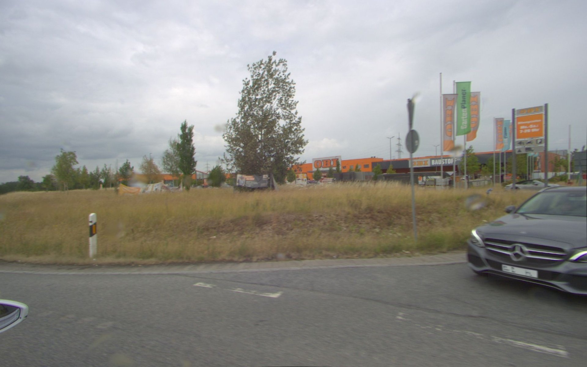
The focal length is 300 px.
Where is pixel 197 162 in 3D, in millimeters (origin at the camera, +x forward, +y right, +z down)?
(28250, -9095, -2426)

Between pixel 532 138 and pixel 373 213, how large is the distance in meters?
22.2

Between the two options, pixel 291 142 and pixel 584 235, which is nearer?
pixel 584 235

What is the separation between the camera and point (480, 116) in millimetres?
27262

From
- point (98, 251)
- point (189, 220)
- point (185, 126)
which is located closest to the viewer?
point (98, 251)

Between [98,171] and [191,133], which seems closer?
[191,133]

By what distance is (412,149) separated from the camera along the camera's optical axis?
25.8ft

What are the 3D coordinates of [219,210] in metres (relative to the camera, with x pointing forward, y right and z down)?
(11.48, -2.82, 0.80)

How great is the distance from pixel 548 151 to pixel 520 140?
80.6 inches

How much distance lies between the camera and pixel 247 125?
23291 mm

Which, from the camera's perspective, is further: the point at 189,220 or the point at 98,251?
the point at 189,220

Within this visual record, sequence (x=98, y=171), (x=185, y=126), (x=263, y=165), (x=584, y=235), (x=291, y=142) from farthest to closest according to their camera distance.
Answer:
1. (x=98, y=171)
2. (x=185, y=126)
3. (x=291, y=142)
4. (x=263, y=165)
5. (x=584, y=235)

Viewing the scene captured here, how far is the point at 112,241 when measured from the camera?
8.22 m

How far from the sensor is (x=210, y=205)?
12250 mm

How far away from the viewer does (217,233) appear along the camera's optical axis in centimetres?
958

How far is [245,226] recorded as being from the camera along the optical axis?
32.8ft

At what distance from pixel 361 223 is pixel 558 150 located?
35546mm

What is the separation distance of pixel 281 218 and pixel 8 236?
793cm

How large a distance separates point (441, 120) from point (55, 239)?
2476 cm

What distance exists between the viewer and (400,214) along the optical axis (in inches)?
467

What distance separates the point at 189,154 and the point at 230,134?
6.14 m

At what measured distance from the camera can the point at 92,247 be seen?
21.4 feet

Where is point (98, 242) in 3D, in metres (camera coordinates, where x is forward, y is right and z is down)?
(7.46, -4.84, 1.28)
